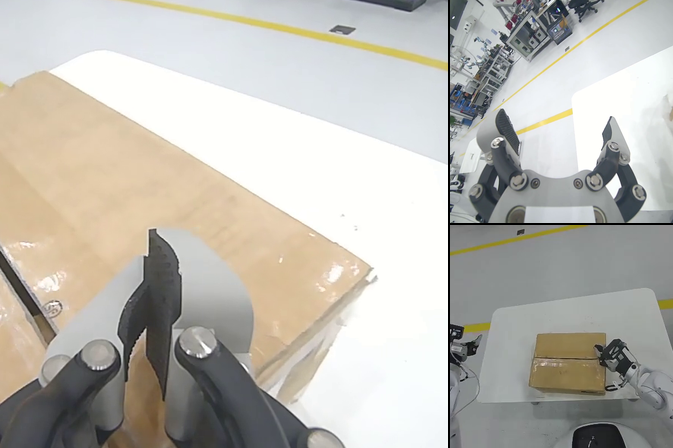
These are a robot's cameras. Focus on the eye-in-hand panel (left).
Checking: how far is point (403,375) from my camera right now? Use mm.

298

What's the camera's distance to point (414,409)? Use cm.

28

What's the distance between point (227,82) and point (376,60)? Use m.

0.77

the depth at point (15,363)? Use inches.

5

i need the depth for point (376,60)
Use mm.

2031

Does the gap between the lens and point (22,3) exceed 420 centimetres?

No.

